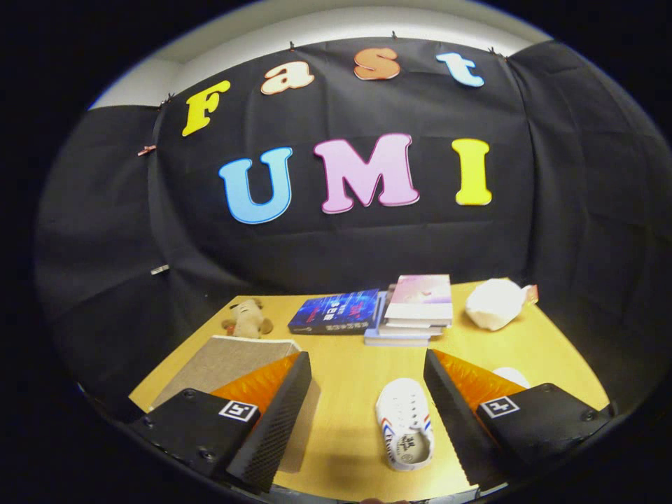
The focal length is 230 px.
Distance from the wooden table seen at x=350, y=371 to the spot at pixel x=256, y=332? Roughly is fine.

13 inches.

What's the depth to the spot at pixel x=438, y=348? Roughly is fine.

18 inches.

Camera-wise, the spot at pixel x=493, y=378 or the wooden table seen at x=350, y=371, which is closer?

The spot at pixel x=493, y=378.

Checking: how far is the spot at pixel x=256, y=332 from my camera right now? Roughly is fine.

25 inches.

Find the real distance, not the image one, between the spot at pixel x=493, y=378 and the spot at pixel x=199, y=333. Roughly is fine.

36 inches.

Is the gap between the camera and the spot at pixel x=334, y=157 smaller than 45 inches? (Y/N)

Y.

